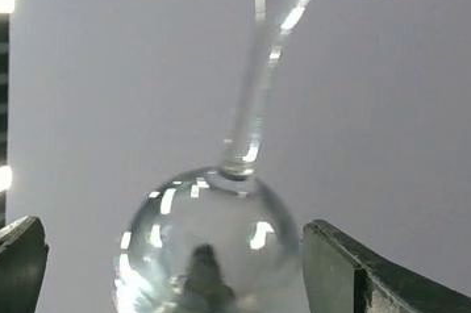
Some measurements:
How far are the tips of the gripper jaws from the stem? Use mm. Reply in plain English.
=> Distance from the claw tips to the stem is estimated at 399 mm.
